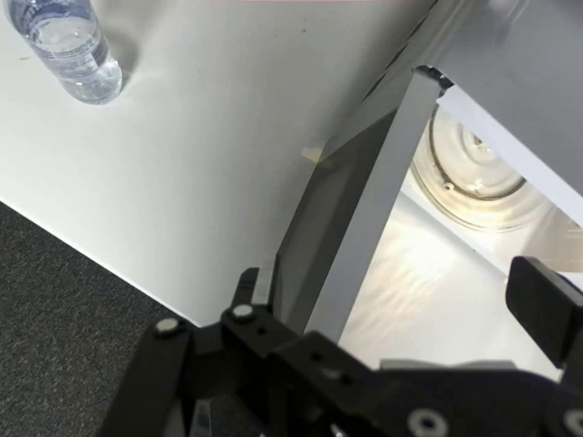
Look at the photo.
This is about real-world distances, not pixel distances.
From the point at (366, 258) to the point at (71, 50) it is 309 mm.
Of the point at (401, 395) and the point at (71, 50), the lower depth value goes to the point at (401, 395).
The photo places the point at (255, 79) at a depth of 549 mm.
Between the point at (366, 258) and the point at (5, 90), the one that comes first in depth is the point at (366, 258).
Looking through the camera, the point at (252, 92) is about 547 mm away.
